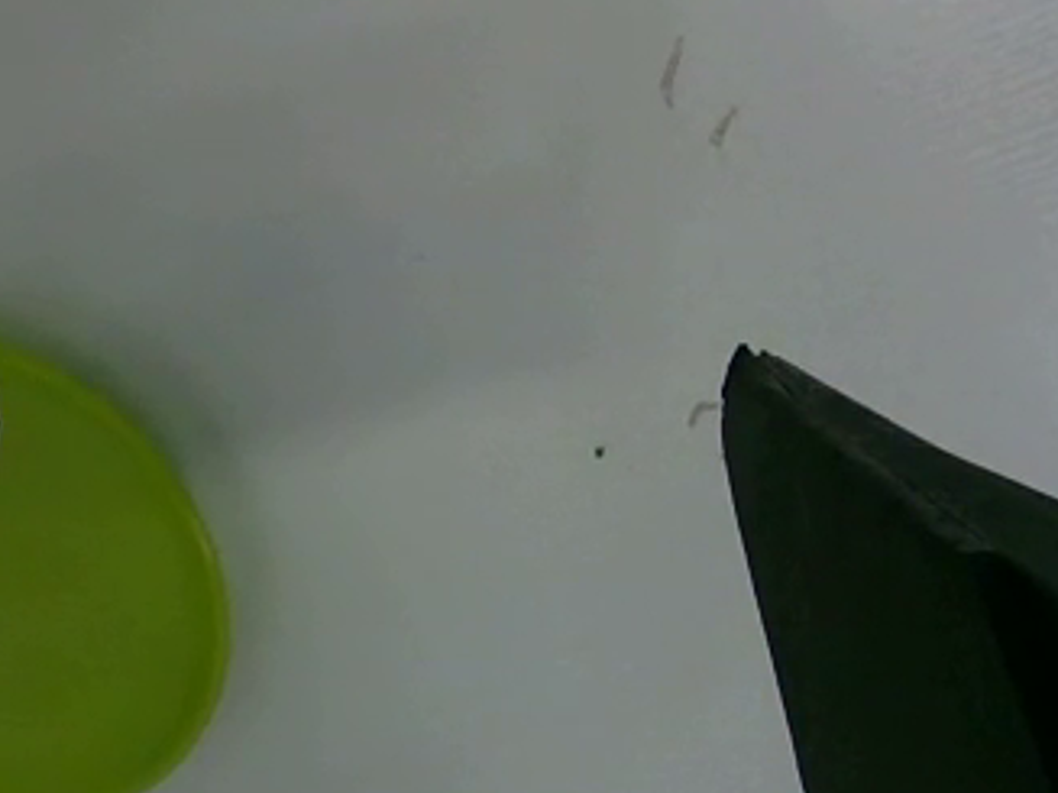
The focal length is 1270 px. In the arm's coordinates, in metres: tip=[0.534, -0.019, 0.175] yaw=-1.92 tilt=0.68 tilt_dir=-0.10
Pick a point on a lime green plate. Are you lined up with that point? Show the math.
Lime green plate: at (85, 648)
Spot straight below the gripper: (505, 160)
Error right in the image ~ -0.116 m
Error up in the image ~ -0.141 m
Image right, in the arm's axes = (cos(yaw), sin(yaw)) = (cos(-1.92), sin(-1.92)) = (-0.342, -0.940)
Image up, in the arm's axes = (-sin(yaw), cos(yaw)) = (0.940, -0.342)
Move = error right * image right + error up * image up = -0.116 * (-0.342, -0.940) + (-0.141) * (0.940, -0.342) = (-0.093, 0.157) m
Goal = tip + move = (0.534, -0.019) + (-0.093, 0.157) = (0.441, 0.138) m
Length of the move = sqrt((-0.093)**2 + 0.157**2) = 0.182 m
Lined up (within 0.02 m)? 0.182 >= 0.02, so no
